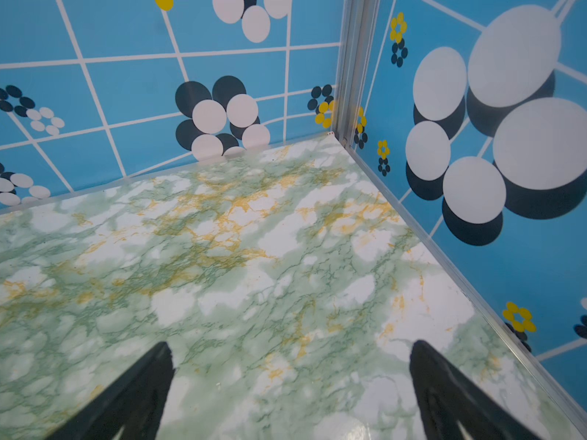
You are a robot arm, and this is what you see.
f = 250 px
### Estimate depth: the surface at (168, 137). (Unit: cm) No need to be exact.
40 cm.

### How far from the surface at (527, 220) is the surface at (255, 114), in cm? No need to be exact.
39 cm.

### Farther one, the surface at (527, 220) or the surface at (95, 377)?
The surface at (527, 220).

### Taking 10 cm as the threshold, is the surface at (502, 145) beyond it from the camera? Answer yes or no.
Yes.

